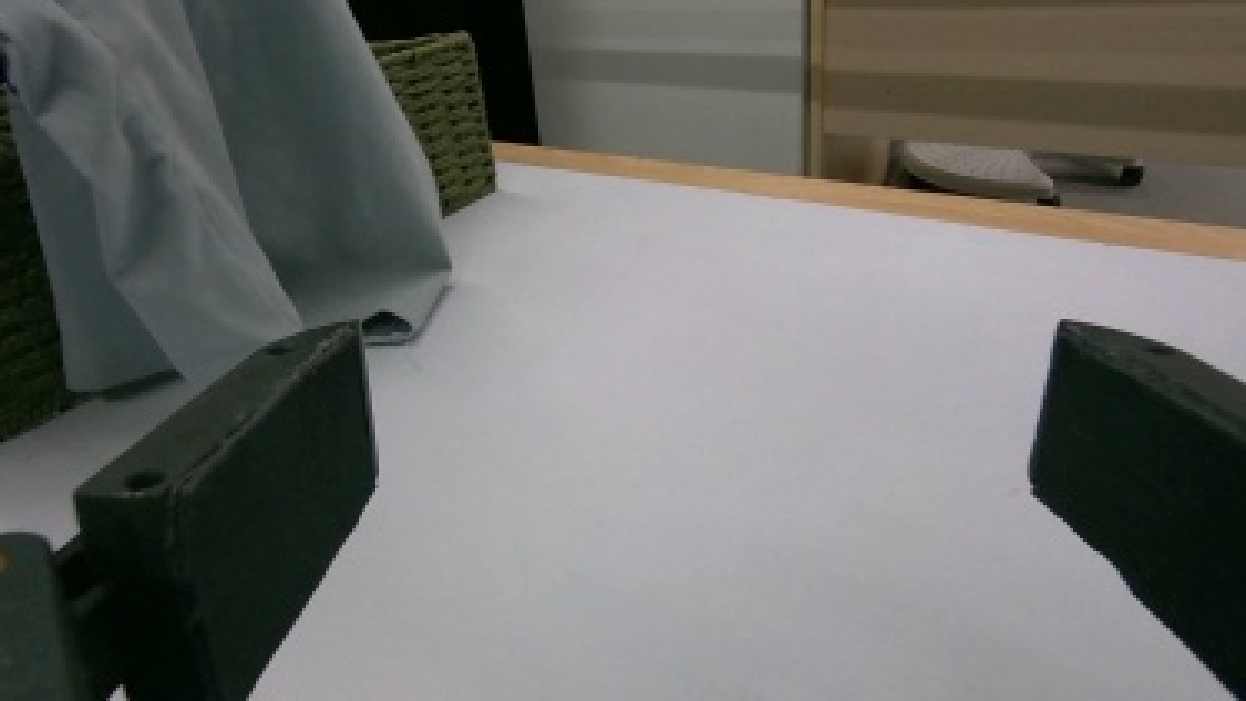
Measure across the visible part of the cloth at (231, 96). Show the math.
True span ≈ 16.4 cm
Endpoints: (24, 171), (368, 48)
Apparent span = sqrt((368 - 24)^2 + (171 - 48)^2) = 365 px
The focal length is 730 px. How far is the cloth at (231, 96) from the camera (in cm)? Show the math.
Distance = focal length * true span / apparent span = 730 * 16.4 / 365 = 32.8 cm
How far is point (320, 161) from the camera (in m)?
0.403
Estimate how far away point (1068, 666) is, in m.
0.193
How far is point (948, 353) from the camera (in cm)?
32.5
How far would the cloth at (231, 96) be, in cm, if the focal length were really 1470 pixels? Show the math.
Distance = focal length * true span / apparent span = 1470 * 16.4 / 365 = 66.0 cm
